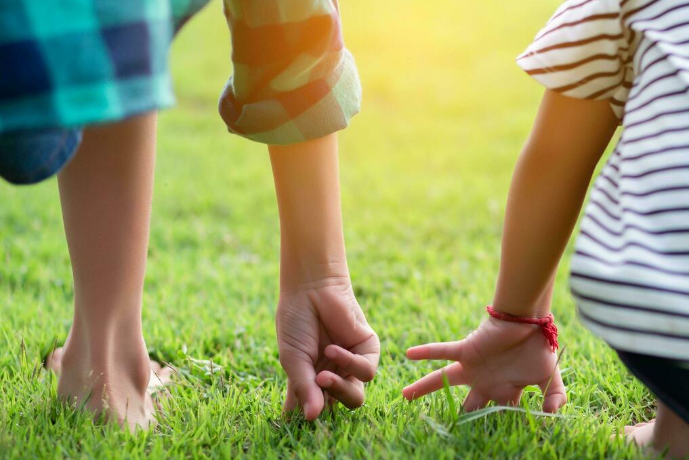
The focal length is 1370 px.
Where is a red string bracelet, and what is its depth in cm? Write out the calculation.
Position in the image: (531, 321)
Edge pixels: (488, 307), (555, 334)
Span in the image = sqrt((555 - 488)^2 + (334 - 307)^2) = 72 px
True span: about 5.0 cm
Distance from the camera = focal length * true span / span in the image = 1370 * 5.0 / 72 = 95.1 cm
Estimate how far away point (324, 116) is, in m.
0.943
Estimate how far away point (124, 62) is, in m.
0.754
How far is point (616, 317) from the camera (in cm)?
78.0
